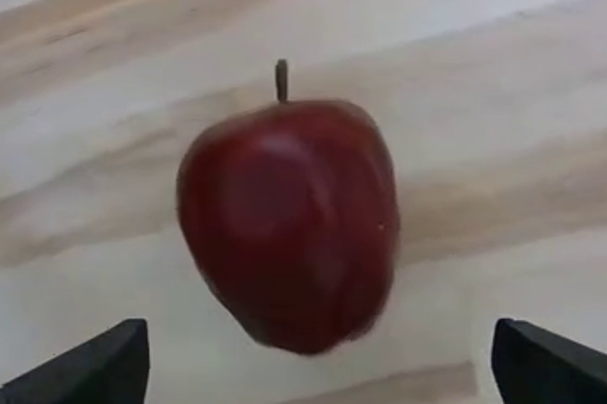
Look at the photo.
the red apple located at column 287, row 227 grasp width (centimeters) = 6.5
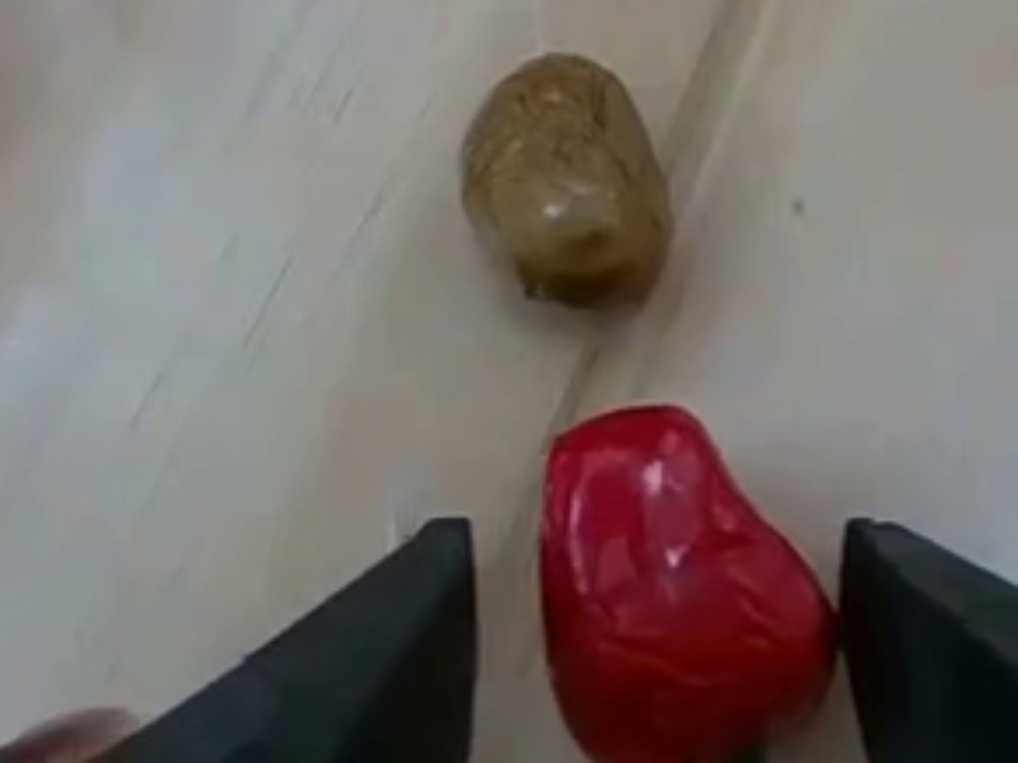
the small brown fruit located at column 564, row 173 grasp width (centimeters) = 2.2
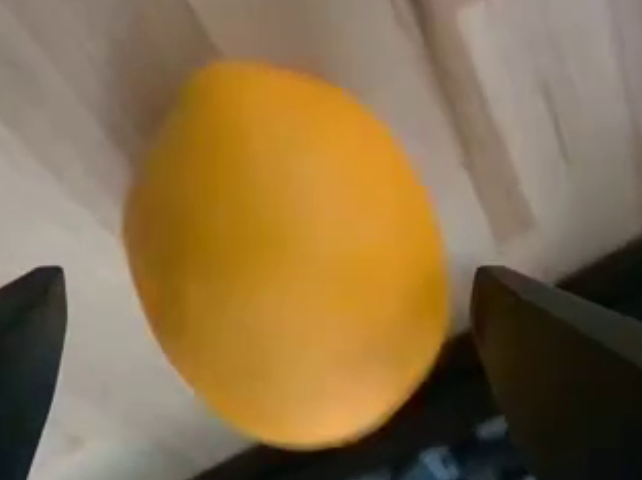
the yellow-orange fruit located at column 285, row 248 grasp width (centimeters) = 5.3
